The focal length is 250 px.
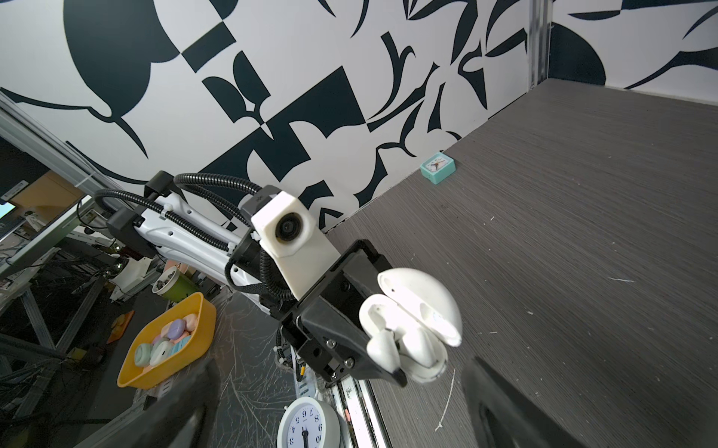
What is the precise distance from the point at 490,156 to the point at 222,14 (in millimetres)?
604

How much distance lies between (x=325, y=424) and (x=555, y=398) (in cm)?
29.0

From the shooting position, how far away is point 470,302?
0.406 m

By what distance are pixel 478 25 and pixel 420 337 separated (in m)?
0.740

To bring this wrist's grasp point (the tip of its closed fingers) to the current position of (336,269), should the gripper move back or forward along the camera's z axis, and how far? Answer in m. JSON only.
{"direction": "forward", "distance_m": 0.107}

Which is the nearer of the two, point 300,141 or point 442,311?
point 442,311

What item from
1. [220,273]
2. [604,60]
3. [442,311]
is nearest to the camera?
[442,311]

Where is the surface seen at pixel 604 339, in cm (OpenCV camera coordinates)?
(32.1, 12.9, 30.7)

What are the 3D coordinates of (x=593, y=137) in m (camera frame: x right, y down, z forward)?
(0.481, -0.161, 0.481)

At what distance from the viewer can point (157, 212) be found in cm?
31.1

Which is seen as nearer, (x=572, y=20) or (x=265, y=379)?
(x=265, y=379)

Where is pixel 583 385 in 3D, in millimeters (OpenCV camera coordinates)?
(281, 173, 292)

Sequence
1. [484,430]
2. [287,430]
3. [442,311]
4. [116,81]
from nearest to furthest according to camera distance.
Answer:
[484,430]
[442,311]
[287,430]
[116,81]

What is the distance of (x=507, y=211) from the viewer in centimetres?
47.2

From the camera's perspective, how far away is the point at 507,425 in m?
0.070

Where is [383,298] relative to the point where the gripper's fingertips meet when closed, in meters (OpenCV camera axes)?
(0.024, -0.011, 0.053)

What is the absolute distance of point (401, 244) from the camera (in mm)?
545

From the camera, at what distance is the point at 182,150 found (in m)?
0.542

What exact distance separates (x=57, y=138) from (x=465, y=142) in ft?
2.859

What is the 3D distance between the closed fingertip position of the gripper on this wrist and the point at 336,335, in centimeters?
6.4

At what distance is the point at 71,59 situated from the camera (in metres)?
0.421

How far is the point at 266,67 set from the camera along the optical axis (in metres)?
0.508

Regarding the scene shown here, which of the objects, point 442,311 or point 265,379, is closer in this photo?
point 442,311

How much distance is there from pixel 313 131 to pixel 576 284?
0.558m

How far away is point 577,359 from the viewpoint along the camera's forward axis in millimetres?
307

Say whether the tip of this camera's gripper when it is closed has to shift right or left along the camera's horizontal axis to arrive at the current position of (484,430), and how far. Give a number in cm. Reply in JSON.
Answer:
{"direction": "right", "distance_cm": 4.7}

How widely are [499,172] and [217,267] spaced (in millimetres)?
563
